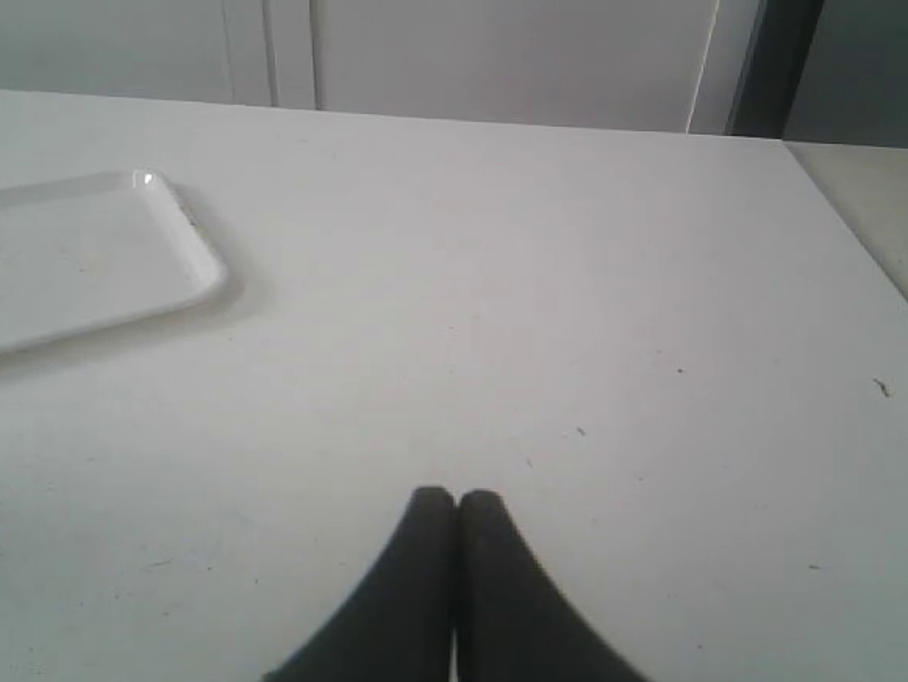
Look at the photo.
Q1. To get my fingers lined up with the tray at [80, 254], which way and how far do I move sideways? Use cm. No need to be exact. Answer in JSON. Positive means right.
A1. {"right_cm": -23}

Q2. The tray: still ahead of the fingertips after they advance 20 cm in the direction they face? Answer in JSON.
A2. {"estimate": true}

